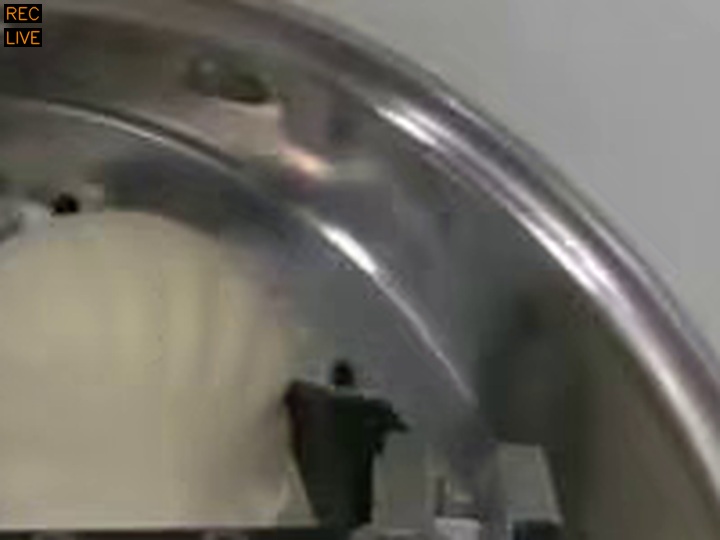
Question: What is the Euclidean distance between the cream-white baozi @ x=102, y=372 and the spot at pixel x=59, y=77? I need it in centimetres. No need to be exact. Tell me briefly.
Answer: approx 7 cm

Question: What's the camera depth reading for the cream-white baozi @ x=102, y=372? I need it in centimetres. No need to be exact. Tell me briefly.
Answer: Roughly 23 cm from the viewpoint.

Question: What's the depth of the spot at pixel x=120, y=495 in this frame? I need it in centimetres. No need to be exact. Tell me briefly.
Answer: It's 22 cm away.

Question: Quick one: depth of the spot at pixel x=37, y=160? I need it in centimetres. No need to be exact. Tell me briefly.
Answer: It's about 26 cm away.

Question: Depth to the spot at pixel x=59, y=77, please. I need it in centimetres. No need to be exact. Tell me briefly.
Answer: 25 cm.

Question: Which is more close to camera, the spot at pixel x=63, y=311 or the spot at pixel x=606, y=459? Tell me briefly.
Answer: It's the spot at pixel x=63, y=311.

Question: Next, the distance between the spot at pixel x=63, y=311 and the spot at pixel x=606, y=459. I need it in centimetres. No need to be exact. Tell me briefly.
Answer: Close to 12 cm.

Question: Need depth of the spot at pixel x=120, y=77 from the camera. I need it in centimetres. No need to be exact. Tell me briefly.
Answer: Maybe 25 cm.

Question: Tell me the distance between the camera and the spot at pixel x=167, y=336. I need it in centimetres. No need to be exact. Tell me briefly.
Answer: The depth is 23 cm.

